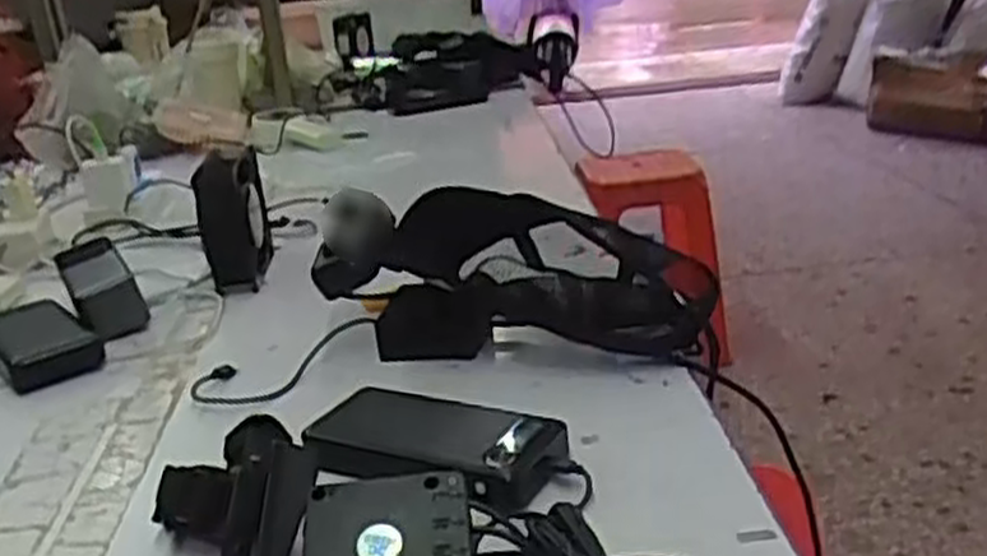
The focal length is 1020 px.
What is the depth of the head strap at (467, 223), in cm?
79.6
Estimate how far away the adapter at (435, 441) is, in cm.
61.9
